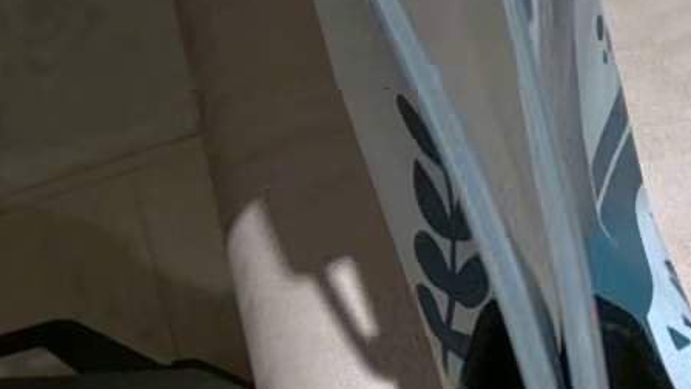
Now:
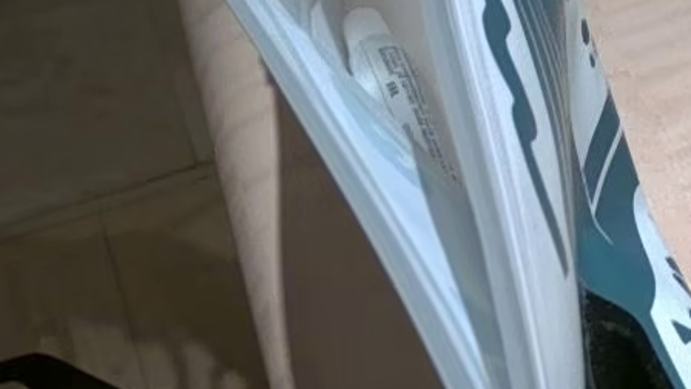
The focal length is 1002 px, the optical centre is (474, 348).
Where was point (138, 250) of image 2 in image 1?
[169, 211]
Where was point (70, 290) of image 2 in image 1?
[101, 252]
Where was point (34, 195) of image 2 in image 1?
[65, 154]
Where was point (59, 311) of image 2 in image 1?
[90, 272]
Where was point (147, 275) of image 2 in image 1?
[178, 236]
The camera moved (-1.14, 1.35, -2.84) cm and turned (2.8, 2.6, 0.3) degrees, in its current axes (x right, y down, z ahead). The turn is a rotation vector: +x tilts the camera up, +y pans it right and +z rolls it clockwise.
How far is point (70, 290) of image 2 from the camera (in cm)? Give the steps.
In image 1: (101, 252)
Lens distortion: small
Corrected for the turn = (101, 252) rotated by (-2.8, -2.6, -0.3) degrees = (49, 302)
Parallax in x = 49 - 70 = -21 px
Pixels from centre = 49 - 474 = -425 px
Depth = (focal length * move right - pixels from centre * move ahead) / parallax = (1002 * (-1.14) - (-425) * (-2.84)) / (-21) = (-1142.28 - 1207) / (-21) = -2349.28 / (-21) = 111.9 cm
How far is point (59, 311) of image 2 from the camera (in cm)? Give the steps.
In image 1: (90, 272)
Lens distortion: small
Corrected for the turn = (90, 272) rotated by (-2.8, -2.6, -0.3) degrees = (38, 322)
Parallax in x = 38 - 59 = -21 px
Pixels from centre = 38 - 474 = -436 px
Depth = (focal length * move right - pixels from centre * move ahead) / parallax = (1002 * (-1.14) - (-436) * (-2.84)) / (-21) = (-1142.28 - 1238.24) / (-21) = -2380.52 / (-21) = 113.4 cm
